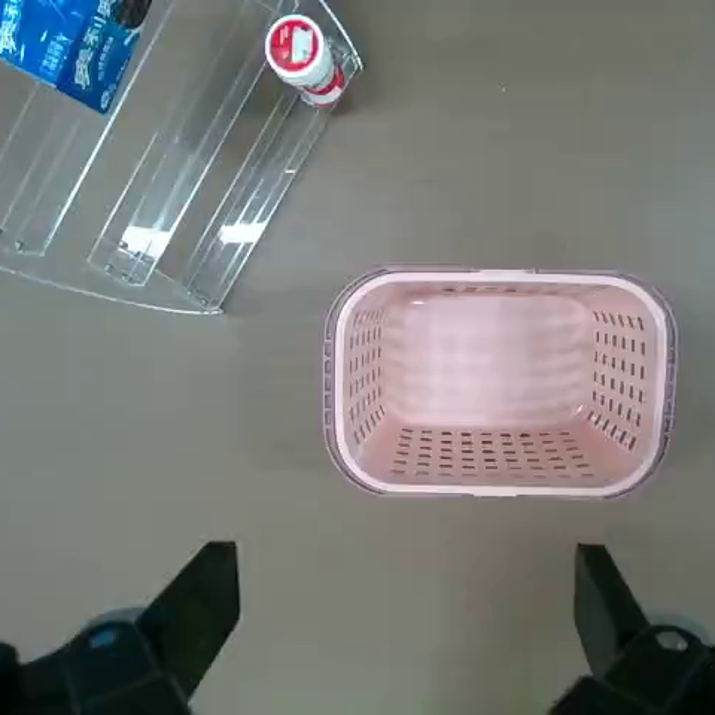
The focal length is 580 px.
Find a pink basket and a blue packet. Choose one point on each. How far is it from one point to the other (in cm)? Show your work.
Pink basket: pixel (498, 388), depth: about 66.7 cm
Blue packet: pixel (57, 45), depth: about 37.8 cm
Gap in the image plane: about 39.8 cm
Depth gap = 66.7 - 37.8 = 28.9 cm
Straight-line distance = sqrt(gap in the image plane^2 + depth gap^2) = sqrt(39.8^2 + 28.9^2) = 49.2 cm
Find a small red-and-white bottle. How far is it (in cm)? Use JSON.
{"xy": [301, 52], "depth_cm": 51.1}
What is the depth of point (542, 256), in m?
0.651
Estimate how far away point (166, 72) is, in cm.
61.9
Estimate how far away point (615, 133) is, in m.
0.631
